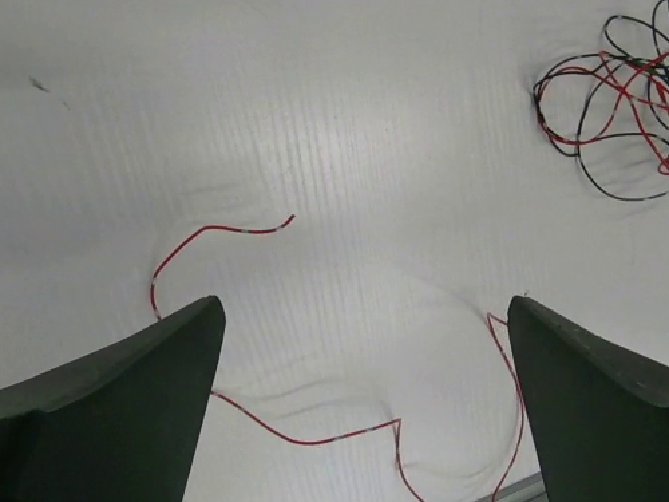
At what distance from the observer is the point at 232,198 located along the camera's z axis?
0.785ft

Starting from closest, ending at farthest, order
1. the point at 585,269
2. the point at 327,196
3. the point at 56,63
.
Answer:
the point at 56,63 < the point at 327,196 < the point at 585,269

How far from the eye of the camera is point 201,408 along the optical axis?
0.131 m

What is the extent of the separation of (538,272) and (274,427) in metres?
0.172

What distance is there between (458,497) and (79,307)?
240 millimetres

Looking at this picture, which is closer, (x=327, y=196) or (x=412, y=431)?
(x=327, y=196)

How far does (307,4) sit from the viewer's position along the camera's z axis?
233mm

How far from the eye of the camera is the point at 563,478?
0.104 m

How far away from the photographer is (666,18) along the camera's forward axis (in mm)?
296

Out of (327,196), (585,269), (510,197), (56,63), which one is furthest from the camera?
(585,269)

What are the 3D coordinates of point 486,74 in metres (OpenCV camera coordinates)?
(0.078, -0.092, 0.267)

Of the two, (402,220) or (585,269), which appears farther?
(585,269)

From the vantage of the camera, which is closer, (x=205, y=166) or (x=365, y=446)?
(x=205, y=166)

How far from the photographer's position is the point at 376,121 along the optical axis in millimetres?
253

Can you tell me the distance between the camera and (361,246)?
0.263 metres

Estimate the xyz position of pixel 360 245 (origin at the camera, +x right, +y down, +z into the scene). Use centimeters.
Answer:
(1.1, -0.2, 26.3)

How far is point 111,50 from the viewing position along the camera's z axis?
214 millimetres

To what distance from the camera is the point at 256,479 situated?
10.59 inches

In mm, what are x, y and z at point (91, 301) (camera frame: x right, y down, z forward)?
(-106, 22, 229)

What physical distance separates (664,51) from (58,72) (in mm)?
324

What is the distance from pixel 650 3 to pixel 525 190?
0.444 feet

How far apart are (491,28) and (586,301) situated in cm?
17.4

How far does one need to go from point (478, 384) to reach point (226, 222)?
173 mm
